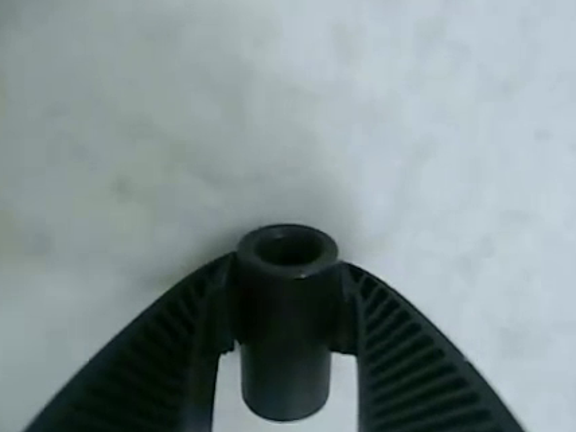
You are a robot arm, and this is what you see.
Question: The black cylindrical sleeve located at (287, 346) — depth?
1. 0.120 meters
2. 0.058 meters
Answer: 1.

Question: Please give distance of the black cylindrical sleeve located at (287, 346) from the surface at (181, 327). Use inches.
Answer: 0.9 inches.

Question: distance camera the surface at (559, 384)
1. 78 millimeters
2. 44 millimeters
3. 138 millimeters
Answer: 3.

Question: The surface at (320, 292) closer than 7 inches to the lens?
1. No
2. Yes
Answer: 2.

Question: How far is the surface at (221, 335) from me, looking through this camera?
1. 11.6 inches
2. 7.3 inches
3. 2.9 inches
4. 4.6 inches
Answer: 4.

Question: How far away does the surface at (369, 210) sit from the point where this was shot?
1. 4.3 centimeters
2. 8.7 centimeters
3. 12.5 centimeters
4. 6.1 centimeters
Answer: 3.

